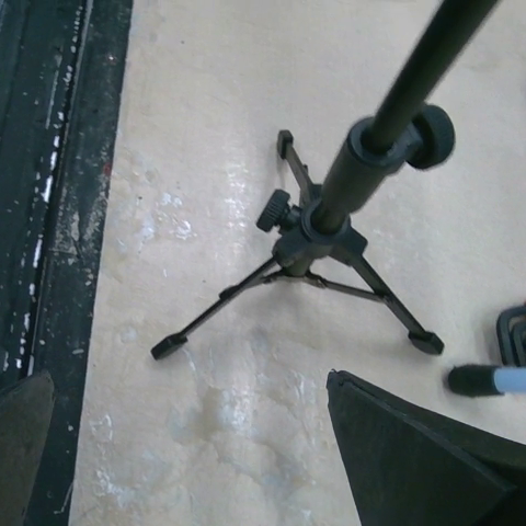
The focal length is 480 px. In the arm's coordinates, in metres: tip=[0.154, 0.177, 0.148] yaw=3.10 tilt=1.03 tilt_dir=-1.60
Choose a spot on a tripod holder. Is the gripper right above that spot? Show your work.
Tripod holder: at (396, 137)
Spot straight below the gripper: (194, 400)
Gap right in the image ≈ 0.062 m
Gap up in the image ≈ 0.069 m
Image right, in the arm's axes = (cos(yaw), sin(yaw)) = (cos(3.10), sin(3.10)) = (-0.999, 0.042)
Image up, in the arm's axes = (-sin(yaw), cos(yaw)) = (-0.042, -0.999)
Move = gap right · image right + gap up · image up = 0.062 · (-0.999, 0.042) + 0.069 · (-0.042, -0.999) = (-0.065, -0.066) m
Goal = tip + move = (0.154, 0.177) + (-0.065, -0.066) = (0.089, 0.111) m
Length of the move = √((-0.065)² + (-0.066)²) = 0.093 m
Lined up (within 0.02 m)? 0.093 ≥ 0.02, so no
